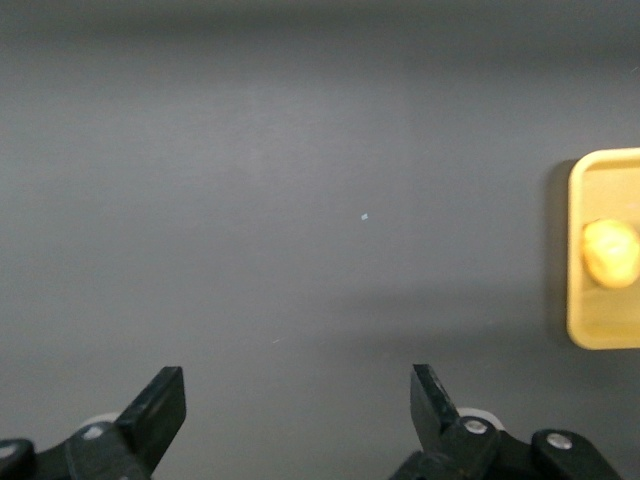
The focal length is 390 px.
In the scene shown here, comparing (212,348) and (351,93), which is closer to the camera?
(351,93)

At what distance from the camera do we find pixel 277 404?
571 millimetres

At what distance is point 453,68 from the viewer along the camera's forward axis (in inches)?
20.26

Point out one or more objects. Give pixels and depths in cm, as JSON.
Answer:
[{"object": "potato", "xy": [609, 252], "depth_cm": 48.8}, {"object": "tray", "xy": [580, 300], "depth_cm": 52.5}]

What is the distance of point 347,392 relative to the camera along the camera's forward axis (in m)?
0.56

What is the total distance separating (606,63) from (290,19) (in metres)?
0.42

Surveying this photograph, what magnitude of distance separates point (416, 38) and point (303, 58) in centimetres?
15.3

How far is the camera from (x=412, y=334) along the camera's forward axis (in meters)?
0.55

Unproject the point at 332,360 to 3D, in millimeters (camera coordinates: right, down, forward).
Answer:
(14, 168, 561)

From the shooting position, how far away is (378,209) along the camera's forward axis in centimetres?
53.7

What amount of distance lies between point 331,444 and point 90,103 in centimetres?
60.1

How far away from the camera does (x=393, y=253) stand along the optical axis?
0.54 metres

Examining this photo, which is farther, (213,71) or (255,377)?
(255,377)

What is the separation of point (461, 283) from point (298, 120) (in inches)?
12.59

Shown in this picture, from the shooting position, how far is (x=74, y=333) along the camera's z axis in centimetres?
57.4

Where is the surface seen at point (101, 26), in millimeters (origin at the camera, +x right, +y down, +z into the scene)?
(-305, -300, 529)

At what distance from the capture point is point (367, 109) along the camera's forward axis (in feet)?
1.72
